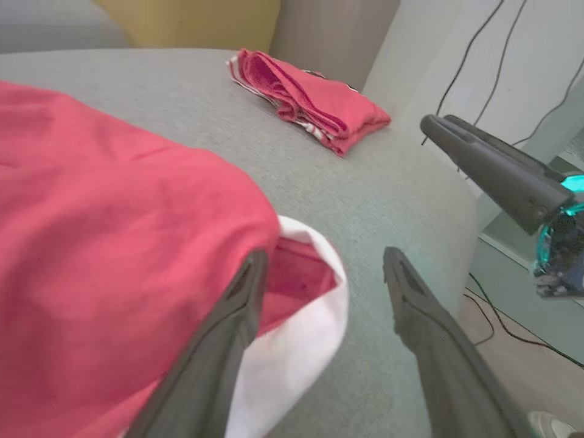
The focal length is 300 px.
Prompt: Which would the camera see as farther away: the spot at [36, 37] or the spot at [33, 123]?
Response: the spot at [36, 37]

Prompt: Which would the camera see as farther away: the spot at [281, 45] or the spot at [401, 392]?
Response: the spot at [281, 45]

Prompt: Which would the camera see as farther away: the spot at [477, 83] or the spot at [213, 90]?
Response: the spot at [477, 83]

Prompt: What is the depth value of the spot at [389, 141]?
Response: 423 mm

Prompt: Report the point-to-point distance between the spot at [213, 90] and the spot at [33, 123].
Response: 214 mm

